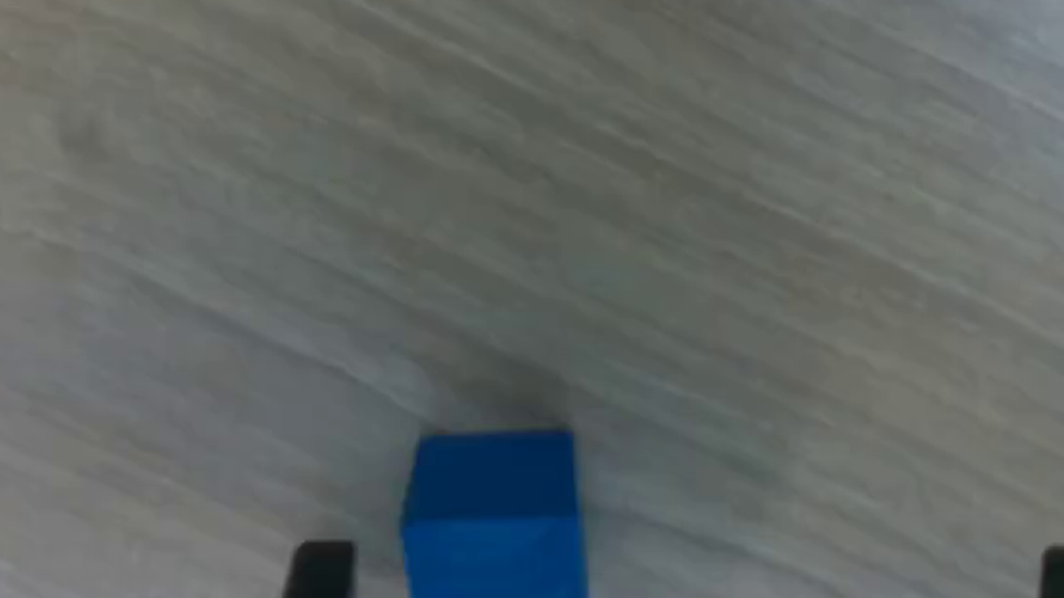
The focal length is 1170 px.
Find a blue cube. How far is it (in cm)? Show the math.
Position in the image: (491, 508)
Opposite edges: (403, 531), (579, 524)
Apparent size = sqrt((579 - 403)**2 + (531 - 524)**2) = 176 px
True size ~ 2.5 cm
Distance = focal length * true size / apparent size = 1170 * 2.5 / 176 = 16.6 cm
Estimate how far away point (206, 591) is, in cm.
20.1
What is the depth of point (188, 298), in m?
0.186
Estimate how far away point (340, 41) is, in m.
0.173
